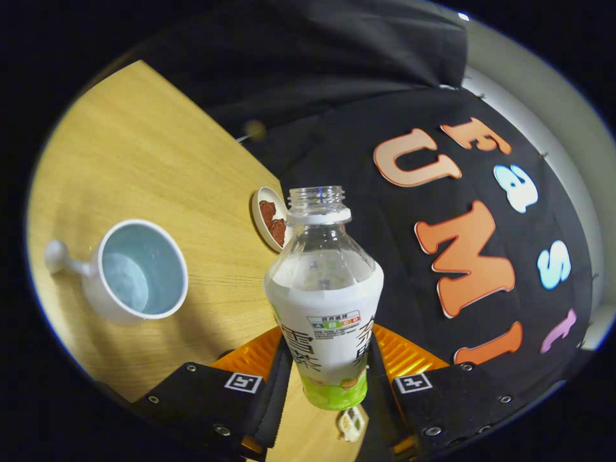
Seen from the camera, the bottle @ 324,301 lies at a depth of 7.9 cm.
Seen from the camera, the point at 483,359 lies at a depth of 34.2 cm.
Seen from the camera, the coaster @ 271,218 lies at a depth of 54.5 cm.
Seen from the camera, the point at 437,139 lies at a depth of 62.0 cm.
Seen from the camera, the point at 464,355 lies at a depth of 37.5 cm.
